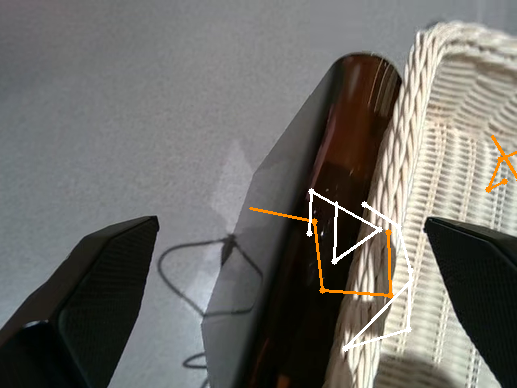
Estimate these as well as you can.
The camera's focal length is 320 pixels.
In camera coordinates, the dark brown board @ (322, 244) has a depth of 186 millimetres.
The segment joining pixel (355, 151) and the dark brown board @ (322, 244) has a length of 65 millimetres.
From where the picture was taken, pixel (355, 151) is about 203 millimetres away.
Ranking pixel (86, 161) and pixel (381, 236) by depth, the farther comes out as pixel (86, 161).
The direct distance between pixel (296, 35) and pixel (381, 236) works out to 627 millimetres.
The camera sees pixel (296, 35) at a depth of 661 millimetres.
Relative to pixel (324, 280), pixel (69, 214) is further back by 380 millimetres.
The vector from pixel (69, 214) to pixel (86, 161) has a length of 102 millimetres.
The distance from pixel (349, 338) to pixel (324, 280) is 46 millimetres.
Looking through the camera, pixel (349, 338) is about 135 millimetres away.
